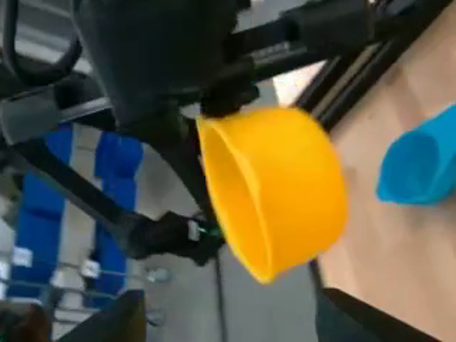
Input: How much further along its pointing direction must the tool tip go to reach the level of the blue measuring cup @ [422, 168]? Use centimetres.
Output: 28.6 centimetres
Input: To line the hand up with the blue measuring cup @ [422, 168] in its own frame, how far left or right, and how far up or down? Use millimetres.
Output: 192 millimetres to the right; 31 millimetres down
